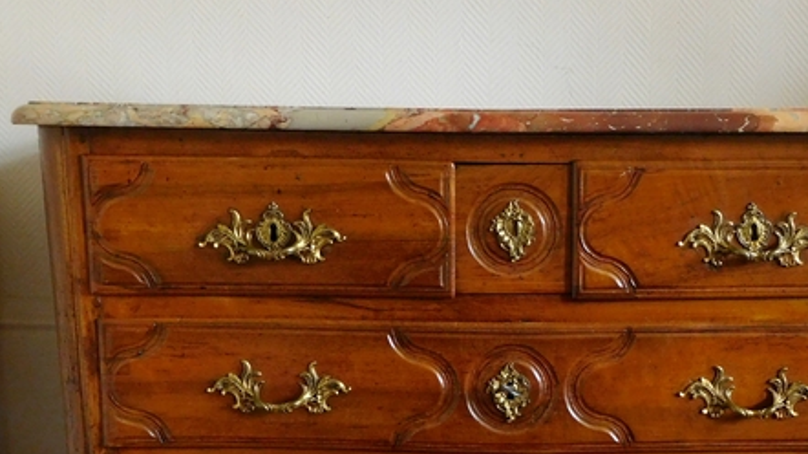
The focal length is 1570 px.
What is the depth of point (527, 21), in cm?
260.9
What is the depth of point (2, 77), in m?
2.64
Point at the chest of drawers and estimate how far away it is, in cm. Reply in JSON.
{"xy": [512, 376], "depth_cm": 208.0}
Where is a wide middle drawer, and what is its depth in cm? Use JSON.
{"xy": [510, 387], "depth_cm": 208.0}
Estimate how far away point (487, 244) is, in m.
2.05
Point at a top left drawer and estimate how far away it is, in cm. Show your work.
Location: (269, 226)
Edges: (86, 222), (452, 233)
Size in the image = √((452 − 86)² + (233 − 222)²) = 366 px
Real size ≈ 47.6 cm
Depth = focal length × real size ÷ size in the image = 1570 × 47.6 ÷ 366 = 204.2 cm
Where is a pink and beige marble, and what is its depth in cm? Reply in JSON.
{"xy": [503, 118], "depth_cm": 199.3}
